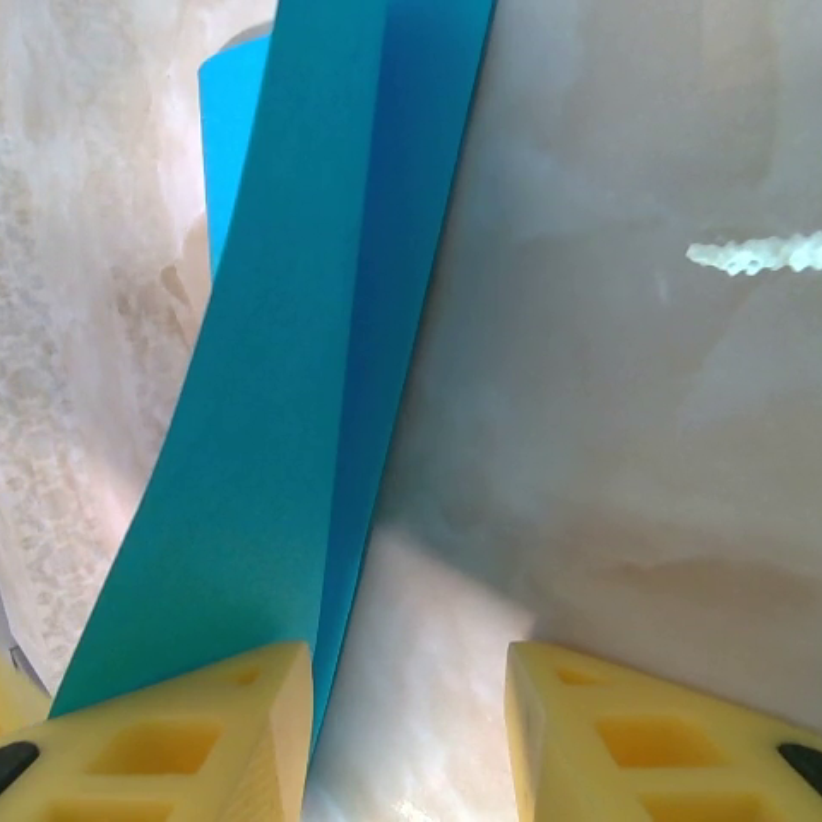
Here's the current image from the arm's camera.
(1) State the up/down offset of the thin turquoise-blue paper sheet at pixel (232, 564) from the gripper's pointing line in the gripper's frame. In centimeters, please. Just the number. Count down as positive.
Solution: -1.9
(2) How far across, left or right, is the thin turquoise-blue paper sheet at pixel (232, 564) from the jaws, in centimeters? Just the number. Use signs: + is right.
Solution: -2.2
(3) So how far away from us is the thin turquoise-blue paper sheet at pixel (232, 564) in this picture, in centimeters? Just the number.
Solution: 8.4
